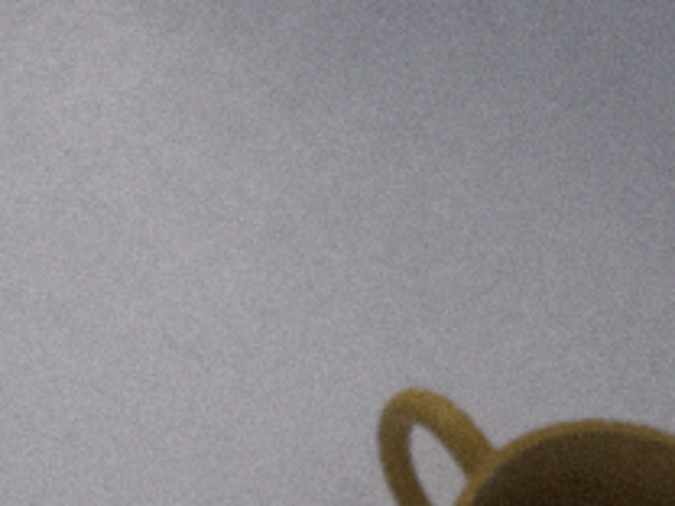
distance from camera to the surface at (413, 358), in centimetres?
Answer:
34.3 cm
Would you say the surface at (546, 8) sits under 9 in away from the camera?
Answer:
no
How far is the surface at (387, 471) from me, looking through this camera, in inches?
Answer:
10.8 in
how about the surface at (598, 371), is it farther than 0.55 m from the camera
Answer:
no
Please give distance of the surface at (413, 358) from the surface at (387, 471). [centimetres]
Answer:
7.5 cm
